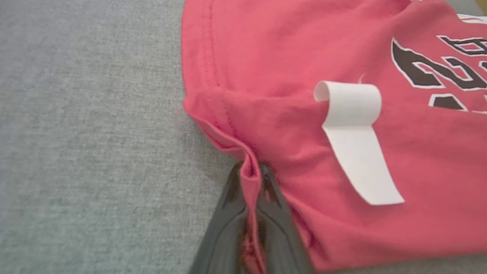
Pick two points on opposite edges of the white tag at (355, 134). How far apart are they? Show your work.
Real size: about 4.9 cm
Edge pixels: (344, 83), (371, 204)
Apparent size = sqrt((371 - 344)^2 + (204 - 83)^2) = 124 px
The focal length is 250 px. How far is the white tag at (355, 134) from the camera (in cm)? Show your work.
Depth = focal length * real size / apparent size = 250 * 4.9 / 124 = 9.9 cm
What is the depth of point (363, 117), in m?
0.107
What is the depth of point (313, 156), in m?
0.101
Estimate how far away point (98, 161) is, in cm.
8.9
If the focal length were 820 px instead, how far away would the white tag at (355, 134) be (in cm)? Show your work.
Depth = focal length * real size / apparent size = 820 * 4.9 / 124 = 32.4 cm
